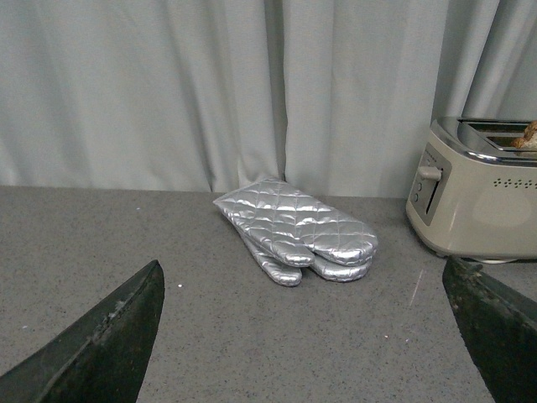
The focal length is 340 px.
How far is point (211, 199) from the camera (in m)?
0.669
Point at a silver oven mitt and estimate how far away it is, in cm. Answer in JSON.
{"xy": [286, 224], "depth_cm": 54.7}
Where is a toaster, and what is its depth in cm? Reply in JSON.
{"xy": [472, 201], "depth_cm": 46.1}
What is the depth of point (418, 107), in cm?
57.4
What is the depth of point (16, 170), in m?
0.668
